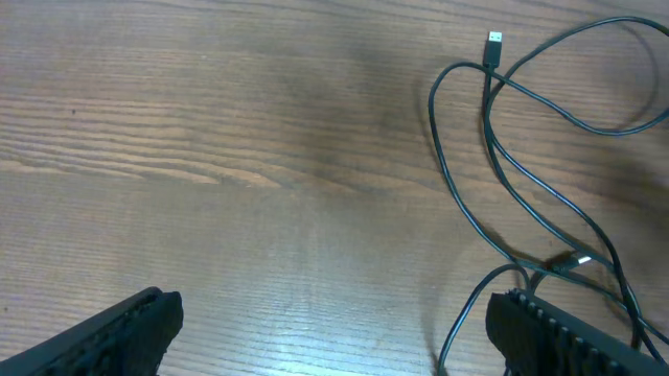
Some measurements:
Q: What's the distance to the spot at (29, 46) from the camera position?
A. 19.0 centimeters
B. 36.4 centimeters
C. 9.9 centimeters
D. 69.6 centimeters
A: B
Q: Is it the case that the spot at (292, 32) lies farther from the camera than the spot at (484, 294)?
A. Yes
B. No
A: A
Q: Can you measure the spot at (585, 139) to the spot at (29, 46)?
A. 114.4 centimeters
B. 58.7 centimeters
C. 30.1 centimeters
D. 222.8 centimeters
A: B
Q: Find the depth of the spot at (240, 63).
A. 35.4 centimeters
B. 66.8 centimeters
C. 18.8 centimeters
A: A
